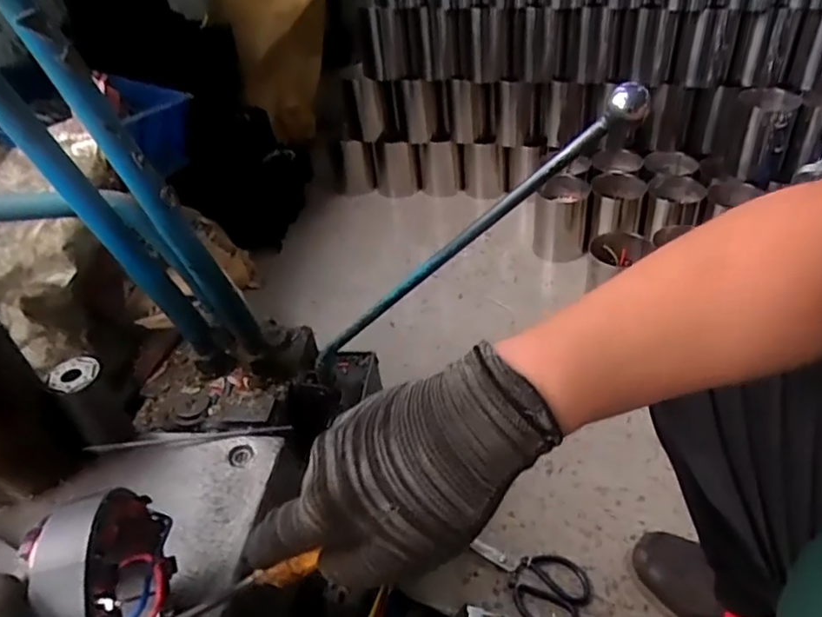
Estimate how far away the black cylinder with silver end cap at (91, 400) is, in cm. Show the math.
Edges: (69, 358), (115, 443)
True size ≈ 7.5 cm
Size in the image = √((115 − 69)² + (443 − 358)²) = 97 px
Focal length ≈ 620 px
Distance from the camera = focal length × true size / size in the image = 620 × 7.5 / 97 = 47.9 cm
